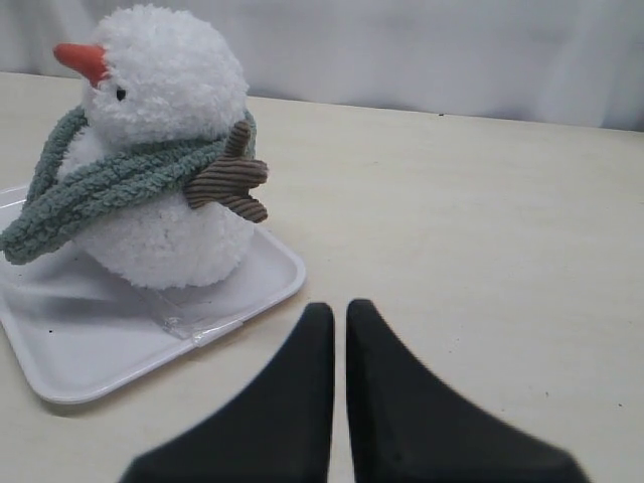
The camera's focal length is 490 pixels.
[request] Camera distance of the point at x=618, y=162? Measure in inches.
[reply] about 24.6 in
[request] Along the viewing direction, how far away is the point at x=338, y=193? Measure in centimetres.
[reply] about 50.5 cm
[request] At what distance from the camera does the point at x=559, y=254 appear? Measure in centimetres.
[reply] about 45.6 cm
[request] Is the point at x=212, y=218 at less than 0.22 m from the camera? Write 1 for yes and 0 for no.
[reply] 0
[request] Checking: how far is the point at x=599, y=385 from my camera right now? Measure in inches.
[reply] about 13.2 in
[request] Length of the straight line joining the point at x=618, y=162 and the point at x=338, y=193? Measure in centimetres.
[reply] about 37.6 cm
